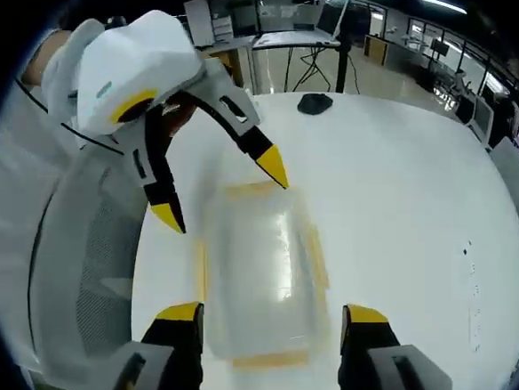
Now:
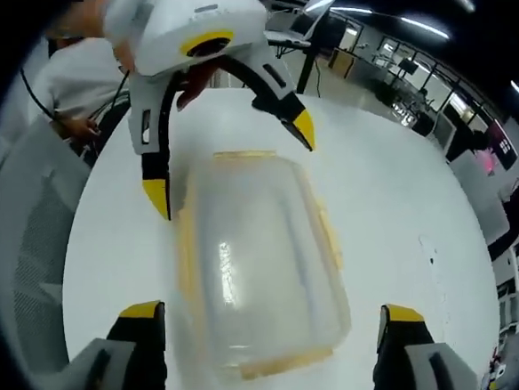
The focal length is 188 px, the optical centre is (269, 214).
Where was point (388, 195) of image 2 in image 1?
[426, 187]
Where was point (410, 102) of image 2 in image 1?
[450, 86]
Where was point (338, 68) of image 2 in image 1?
[374, 55]
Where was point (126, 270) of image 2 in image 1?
[200, 255]
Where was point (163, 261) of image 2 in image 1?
[233, 246]
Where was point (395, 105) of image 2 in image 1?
[435, 90]
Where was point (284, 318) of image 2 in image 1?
[331, 292]
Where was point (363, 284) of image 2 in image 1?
[400, 267]
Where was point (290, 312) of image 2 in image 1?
[336, 287]
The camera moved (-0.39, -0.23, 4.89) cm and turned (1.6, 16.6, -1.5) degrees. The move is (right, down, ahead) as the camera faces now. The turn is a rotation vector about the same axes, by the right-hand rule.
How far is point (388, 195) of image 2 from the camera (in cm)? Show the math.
Match in image 1: (426, 187)
Lens distortion: too large to triangulate
Depth ≈ 30.4 cm
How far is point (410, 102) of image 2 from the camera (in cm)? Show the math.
Match in image 1: (450, 86)
Lens distortion: too large to triangulate
Depth ≈ 245.3 cm
